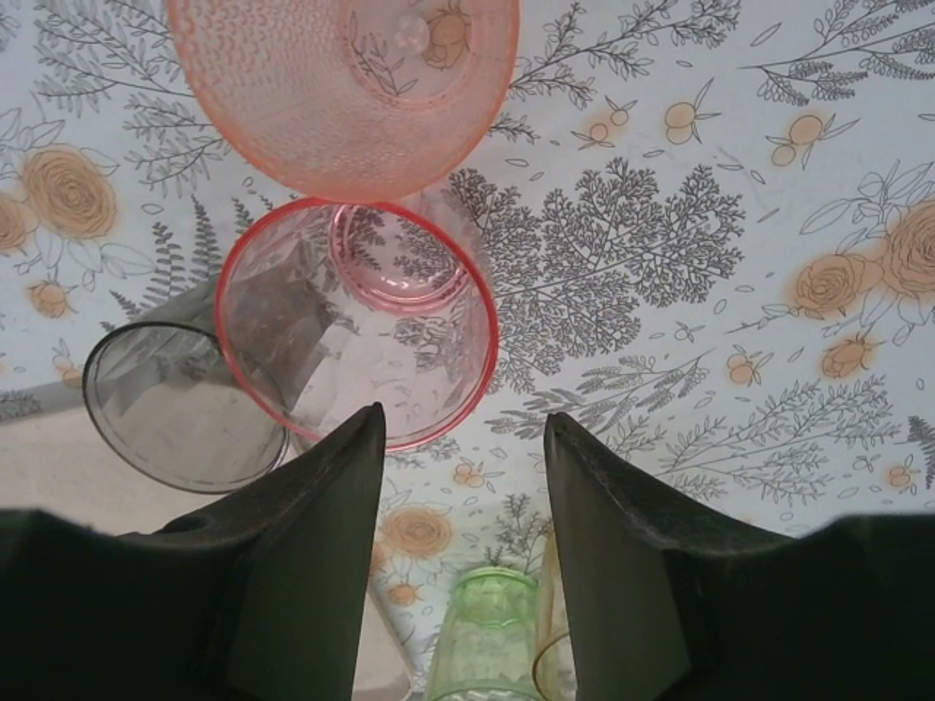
<question>Which of the green tumbler @ (x=485, y=650) or the dimpled pink tumbler @ (x=355, y=101) survives longer if the picture is cropped downward from its top?</question>
<answer>The green tumbler.</answer>
<question>Which way should the gripper drift, left or right, to steer clear of the tray @ (x=63, y=470)?</question>
<answer>Right.</answer>
<question>Drag the tray @ (x=63, y=470) horizontally toward the nearest side edge of the frame. Which of its sides is at the front, left or right?</question>
<answer>Left.</answer>
